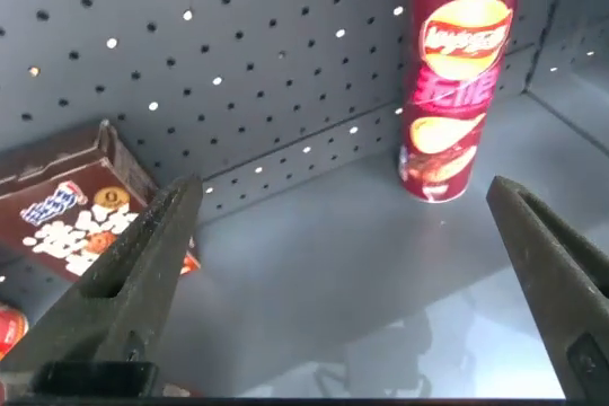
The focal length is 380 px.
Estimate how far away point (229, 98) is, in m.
0.280
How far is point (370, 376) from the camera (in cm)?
27.4
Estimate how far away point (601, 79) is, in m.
0.379
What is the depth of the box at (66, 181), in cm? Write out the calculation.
Actual size ≈ 10.1 cm
Opposite edges: (7, 244), (115, 131)
Size in pixels = sqrt((115 - 7)^2 + (244 - 131)^2) = 156 px
Distance = focal length * actual size / size in pixels = 380 * 10.1 / 156 = 24.6 cm
